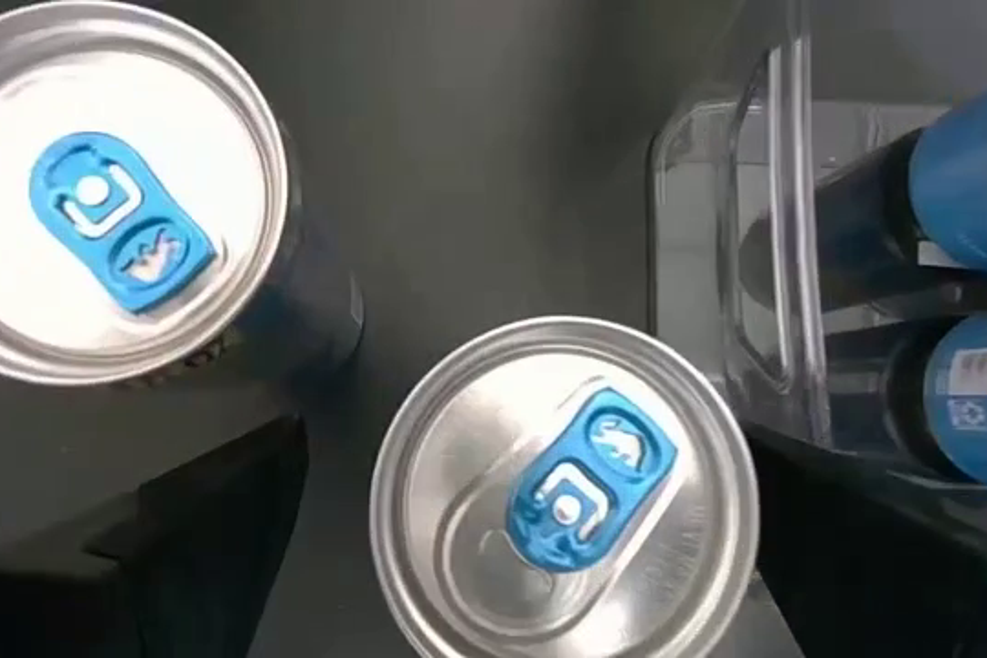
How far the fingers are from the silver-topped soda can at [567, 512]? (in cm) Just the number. 2.8
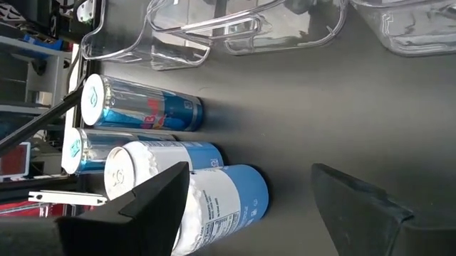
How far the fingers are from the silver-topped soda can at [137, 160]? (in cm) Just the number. 13.9
